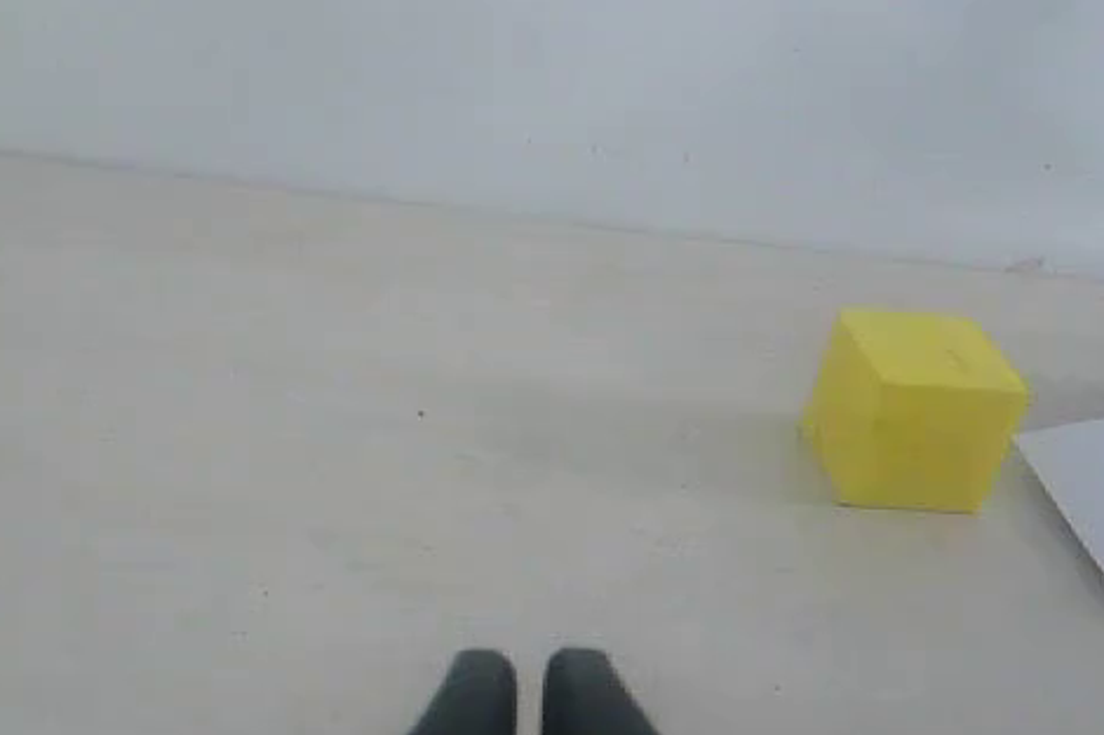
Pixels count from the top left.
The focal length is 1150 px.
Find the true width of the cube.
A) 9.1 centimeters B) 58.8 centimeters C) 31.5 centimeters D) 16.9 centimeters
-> A
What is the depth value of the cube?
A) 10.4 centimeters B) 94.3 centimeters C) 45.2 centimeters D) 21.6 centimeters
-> C
